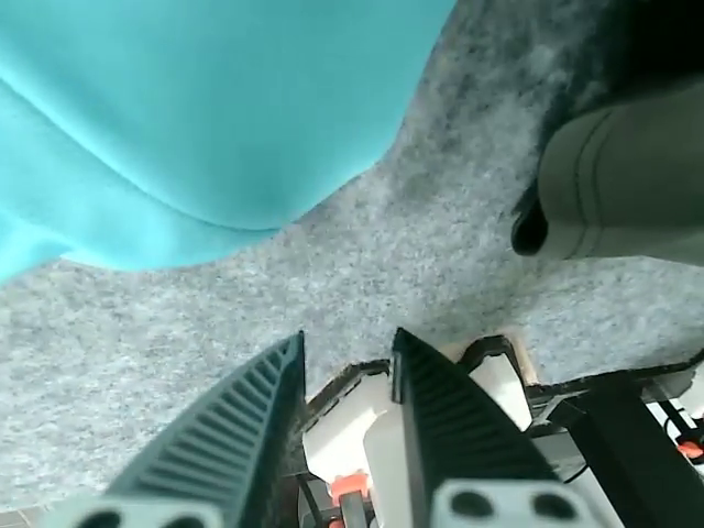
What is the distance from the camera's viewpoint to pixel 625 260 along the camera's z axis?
0.191m

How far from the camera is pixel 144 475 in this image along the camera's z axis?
8.2 centimetres

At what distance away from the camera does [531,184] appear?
14.9 centimetres

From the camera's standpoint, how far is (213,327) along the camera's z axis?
16.0 centimetres

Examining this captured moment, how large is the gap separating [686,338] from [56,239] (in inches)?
11.23

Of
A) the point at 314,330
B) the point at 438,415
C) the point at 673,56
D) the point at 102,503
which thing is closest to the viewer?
the point at 102,503

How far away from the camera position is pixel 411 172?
13.4 cm

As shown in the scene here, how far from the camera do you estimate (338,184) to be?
0.373 feet

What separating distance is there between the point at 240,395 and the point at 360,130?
6.1cm

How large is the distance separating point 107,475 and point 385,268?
15.3cm

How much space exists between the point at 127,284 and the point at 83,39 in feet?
0.243

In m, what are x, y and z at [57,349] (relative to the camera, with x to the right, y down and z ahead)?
(-0.088, 0.025, 0.151)

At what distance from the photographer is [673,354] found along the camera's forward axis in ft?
0.879

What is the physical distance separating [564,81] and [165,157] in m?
0.099

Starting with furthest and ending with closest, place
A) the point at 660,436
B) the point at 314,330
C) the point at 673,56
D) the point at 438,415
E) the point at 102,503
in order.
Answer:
the point at 660,436
the point at 314,330
the point at 673,56
the point at 438,415
the point at 102,503

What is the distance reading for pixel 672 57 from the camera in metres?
0.129

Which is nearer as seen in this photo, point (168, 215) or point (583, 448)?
point (168, 215)

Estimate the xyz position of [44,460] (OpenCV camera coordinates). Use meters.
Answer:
(-0.118, 0.075, 0.191)

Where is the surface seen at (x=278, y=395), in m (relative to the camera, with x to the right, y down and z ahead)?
(-0.015, 0.027, 0.104)

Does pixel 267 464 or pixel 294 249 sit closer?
pixel 267 464

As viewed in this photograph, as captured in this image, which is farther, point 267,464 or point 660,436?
point 660,436

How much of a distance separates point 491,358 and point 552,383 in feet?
0.204

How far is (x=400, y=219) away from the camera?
0.145m
